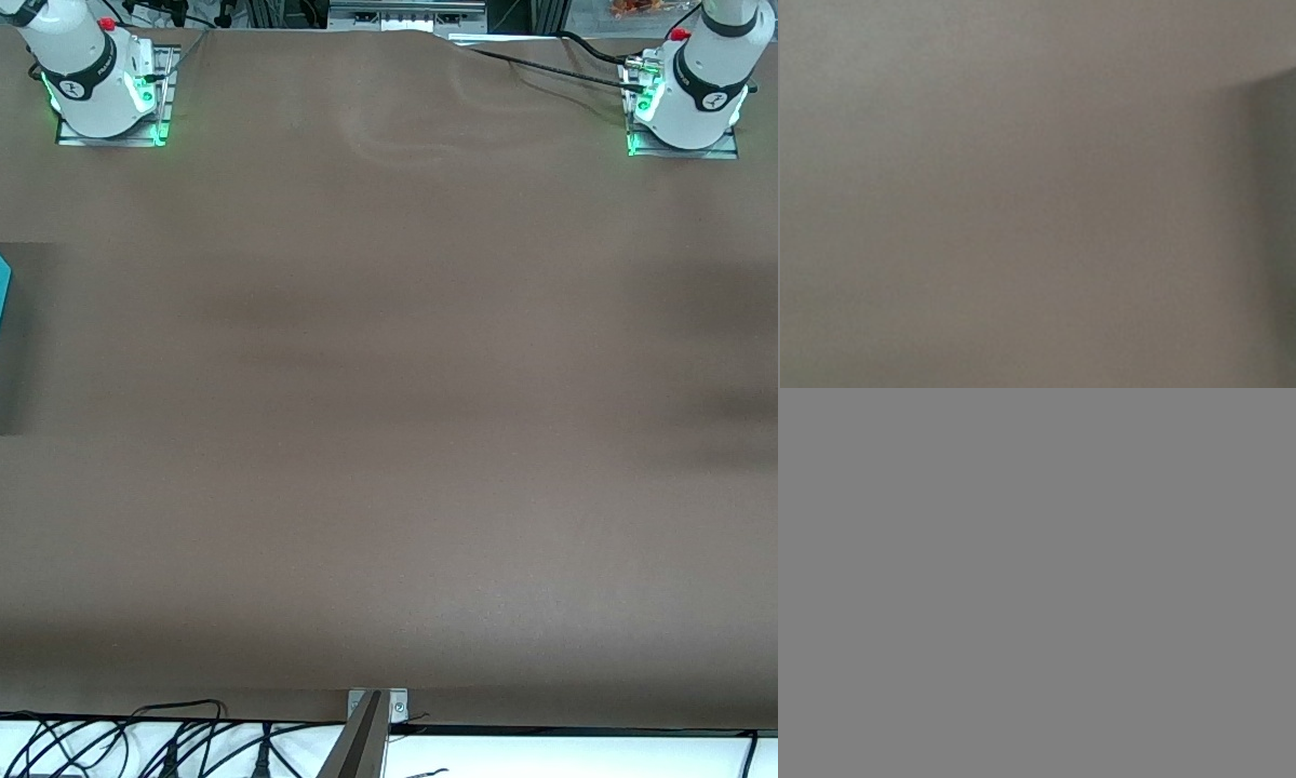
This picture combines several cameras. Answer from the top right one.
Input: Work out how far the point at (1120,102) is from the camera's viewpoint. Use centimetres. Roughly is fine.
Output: 54 cm, roughly.
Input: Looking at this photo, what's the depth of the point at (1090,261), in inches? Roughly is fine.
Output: Its depth is about 23 in.
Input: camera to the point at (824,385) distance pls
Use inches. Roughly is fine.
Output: It's 26 in away.
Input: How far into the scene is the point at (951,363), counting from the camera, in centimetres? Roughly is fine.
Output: Depth: 62 cm.
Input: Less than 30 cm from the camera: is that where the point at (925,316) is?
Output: No
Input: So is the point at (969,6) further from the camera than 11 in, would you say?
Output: Yes
